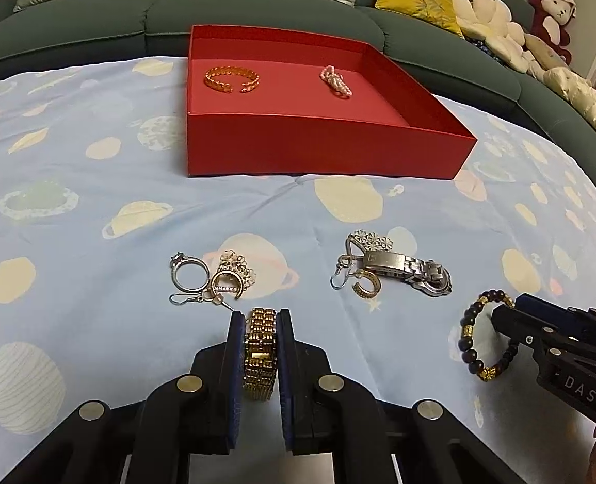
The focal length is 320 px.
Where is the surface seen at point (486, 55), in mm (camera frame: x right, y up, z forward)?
(802, 757, 987)

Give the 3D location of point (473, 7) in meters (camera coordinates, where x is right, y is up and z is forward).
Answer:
(0.928, 1.164, 1.105)

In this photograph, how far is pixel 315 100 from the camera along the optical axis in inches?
12.62

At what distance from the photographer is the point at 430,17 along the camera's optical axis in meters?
1.014

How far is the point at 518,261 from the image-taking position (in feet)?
0.765

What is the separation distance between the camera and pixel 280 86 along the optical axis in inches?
12.93

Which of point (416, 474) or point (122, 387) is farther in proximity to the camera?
point (122, 387)

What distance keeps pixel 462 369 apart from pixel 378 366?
0.057 m

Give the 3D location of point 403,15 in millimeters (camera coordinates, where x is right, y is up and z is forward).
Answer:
(442, 885, 982)

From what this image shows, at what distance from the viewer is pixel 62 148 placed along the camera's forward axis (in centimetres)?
20.0

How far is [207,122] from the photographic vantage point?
0.176 m

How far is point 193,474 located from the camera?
10.2cm

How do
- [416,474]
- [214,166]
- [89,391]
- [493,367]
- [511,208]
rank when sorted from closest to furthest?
1. [416,474]
2. [89,391]
3. [493,367]
4. [214,166]
5. [511,208]

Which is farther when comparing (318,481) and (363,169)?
(363,169)

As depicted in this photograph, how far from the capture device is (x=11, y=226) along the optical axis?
148mm

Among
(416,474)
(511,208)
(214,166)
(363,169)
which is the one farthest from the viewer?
(511,208)

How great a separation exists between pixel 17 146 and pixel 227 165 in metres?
0.201

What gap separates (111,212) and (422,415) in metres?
0.194

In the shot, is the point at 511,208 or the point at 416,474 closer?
the point at 416,474

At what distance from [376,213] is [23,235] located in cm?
24.2

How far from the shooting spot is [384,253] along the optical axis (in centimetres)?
18.8

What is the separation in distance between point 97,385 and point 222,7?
93.2 centimetres

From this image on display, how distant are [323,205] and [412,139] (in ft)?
0.294
